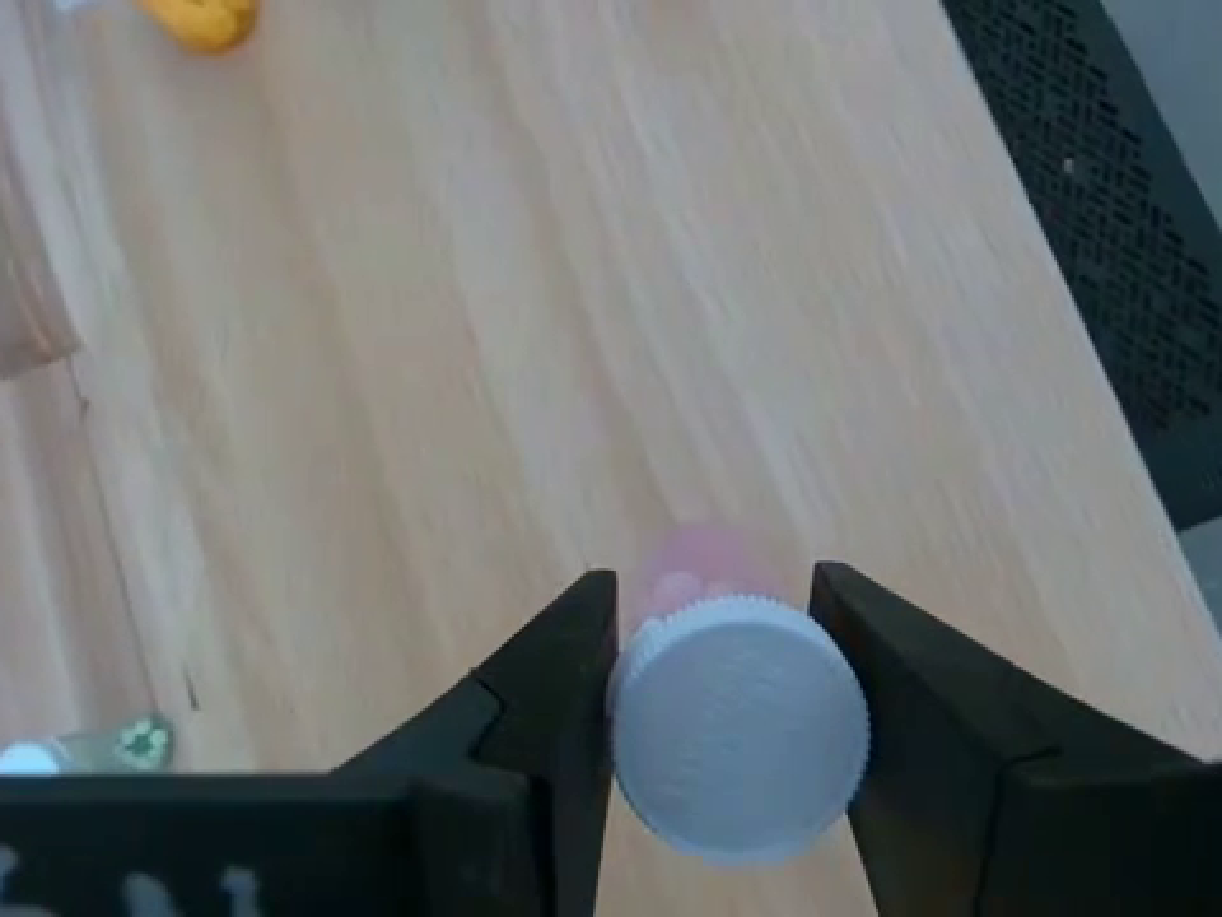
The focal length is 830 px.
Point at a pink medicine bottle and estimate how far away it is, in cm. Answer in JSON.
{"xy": [737, 727], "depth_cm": 8.2}
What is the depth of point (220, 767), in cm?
32.2
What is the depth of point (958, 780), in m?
0.066
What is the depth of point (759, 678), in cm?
8.2
